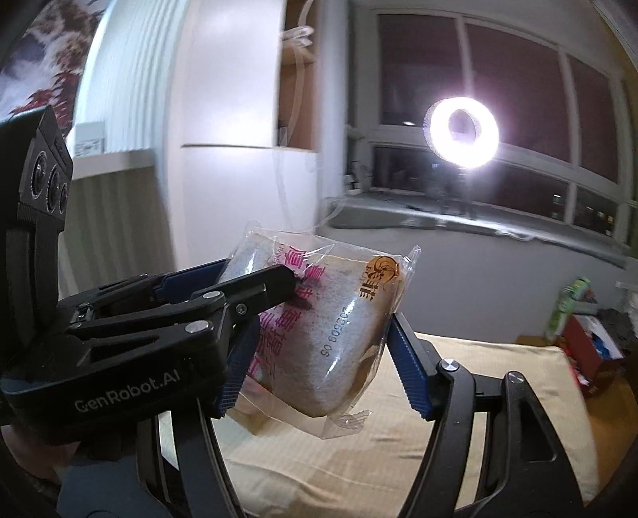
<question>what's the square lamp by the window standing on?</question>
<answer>The lamp by the window is ring-shaped, not square, and it looks to be on a small dark stand on the windowsill.</answer>
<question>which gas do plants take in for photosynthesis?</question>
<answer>Carbon dioxide</answer>
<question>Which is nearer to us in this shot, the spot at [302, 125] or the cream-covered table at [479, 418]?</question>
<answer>The cream-covered table at [479, 418].</answer>
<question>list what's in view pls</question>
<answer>A black gripper with blue pads holding a clear plastic food packet, a cream-covered surface, a lit ring light, a large window, white cabinets and a red box with stuff in it.</answer>
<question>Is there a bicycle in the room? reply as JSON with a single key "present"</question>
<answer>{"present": false}</answer>
